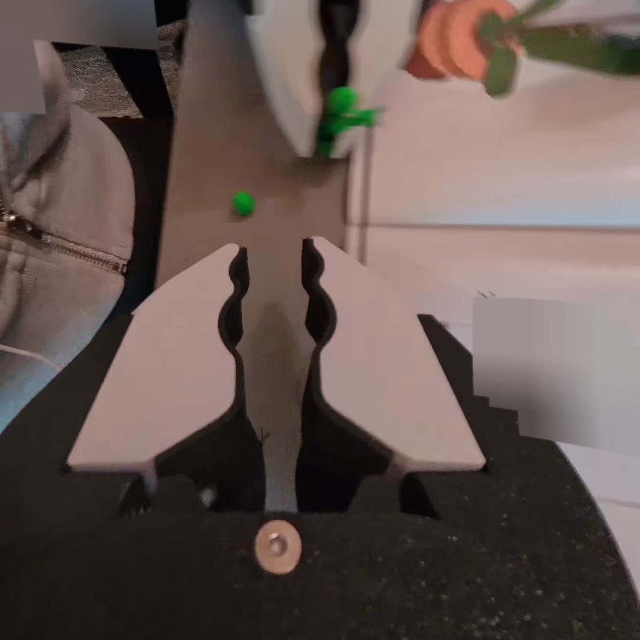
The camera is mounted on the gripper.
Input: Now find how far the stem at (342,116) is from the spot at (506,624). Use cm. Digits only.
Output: 14.4
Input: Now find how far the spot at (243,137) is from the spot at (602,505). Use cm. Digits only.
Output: 20.9
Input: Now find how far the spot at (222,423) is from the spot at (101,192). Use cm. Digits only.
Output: 24.6
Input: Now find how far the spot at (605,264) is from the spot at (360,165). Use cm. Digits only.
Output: 10.5
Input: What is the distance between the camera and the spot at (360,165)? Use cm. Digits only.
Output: 17.9
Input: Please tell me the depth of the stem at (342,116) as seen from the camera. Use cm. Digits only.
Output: 14.2
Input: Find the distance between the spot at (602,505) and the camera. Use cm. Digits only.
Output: 14.9
